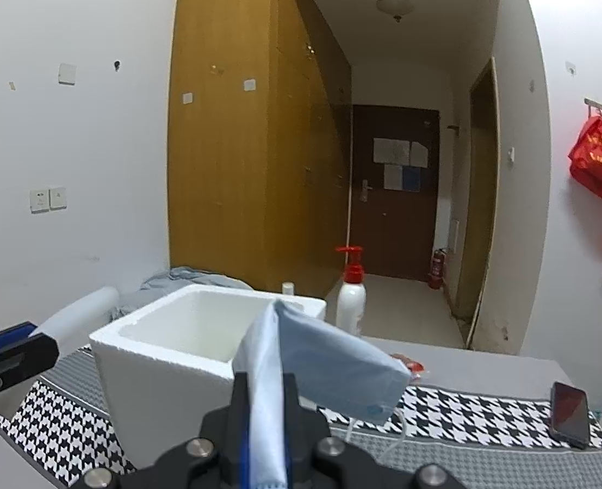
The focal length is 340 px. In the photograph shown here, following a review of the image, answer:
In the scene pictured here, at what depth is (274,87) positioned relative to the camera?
1555 mm

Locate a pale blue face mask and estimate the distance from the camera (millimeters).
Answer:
(317, 361), 131 millimeters

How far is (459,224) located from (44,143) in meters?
3.21

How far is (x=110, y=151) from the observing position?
1.30 metres

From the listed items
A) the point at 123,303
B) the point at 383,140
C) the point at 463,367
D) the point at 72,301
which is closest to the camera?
the point at 463,367

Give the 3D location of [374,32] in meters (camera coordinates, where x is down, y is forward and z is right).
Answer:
(-2.081, 2.725, 0.759)

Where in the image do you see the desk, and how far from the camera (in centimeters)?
[479,359], 54.7 centimeters

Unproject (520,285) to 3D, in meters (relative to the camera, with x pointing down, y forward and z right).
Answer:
(0.151, 1.355, 1.072)

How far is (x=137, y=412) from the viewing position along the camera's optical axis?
234 mm

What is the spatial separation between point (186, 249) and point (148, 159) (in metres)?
0.54

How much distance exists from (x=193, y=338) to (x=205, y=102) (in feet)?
5.00

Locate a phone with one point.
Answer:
[569, 414]

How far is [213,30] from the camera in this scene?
4.916 feet

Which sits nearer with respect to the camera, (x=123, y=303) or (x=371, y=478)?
(x=371, y=478)

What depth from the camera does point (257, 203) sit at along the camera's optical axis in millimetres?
1597

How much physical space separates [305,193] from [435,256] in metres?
2.15

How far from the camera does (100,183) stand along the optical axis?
4.141 feet

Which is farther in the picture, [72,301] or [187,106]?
[187,106]

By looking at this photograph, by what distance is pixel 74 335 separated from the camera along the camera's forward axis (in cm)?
14.3

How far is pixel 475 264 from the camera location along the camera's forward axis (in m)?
2.61
